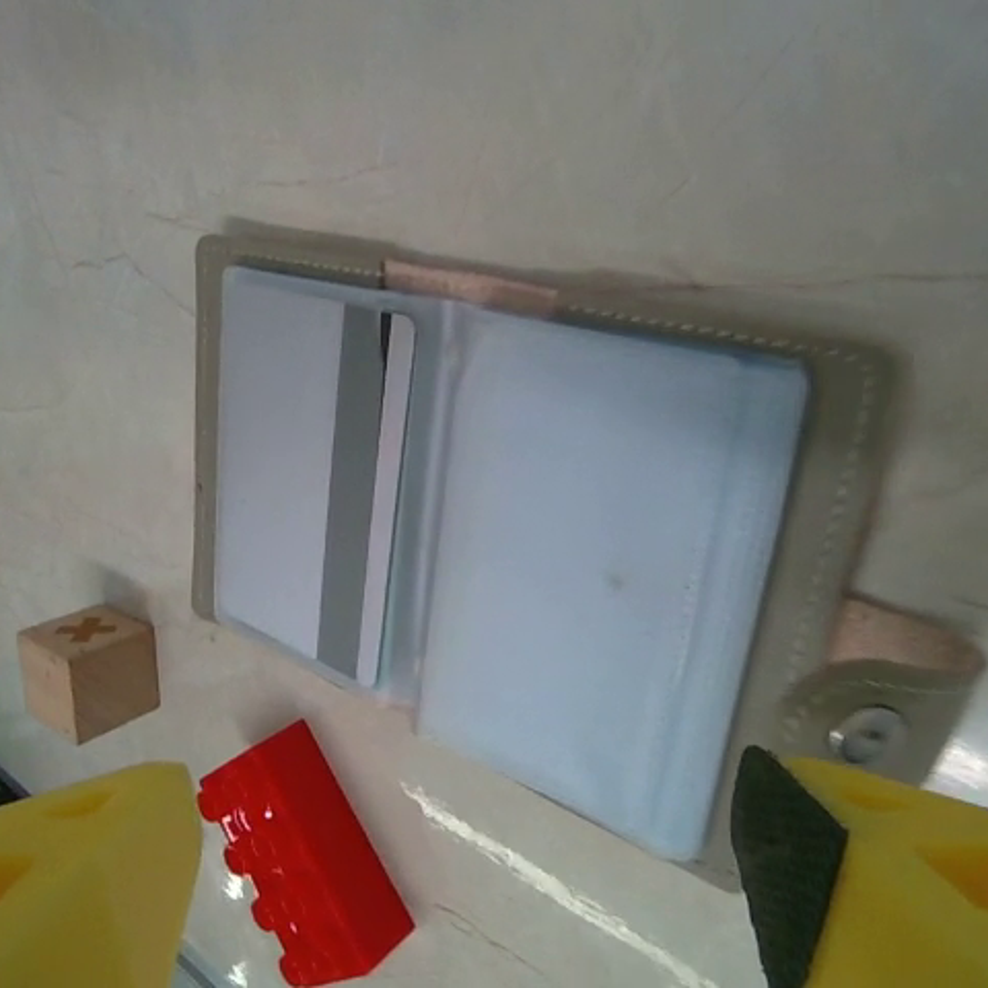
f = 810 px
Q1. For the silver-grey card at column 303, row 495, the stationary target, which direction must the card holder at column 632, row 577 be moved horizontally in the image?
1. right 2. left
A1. 2

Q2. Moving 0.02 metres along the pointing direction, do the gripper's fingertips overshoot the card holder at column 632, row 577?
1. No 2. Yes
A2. 1

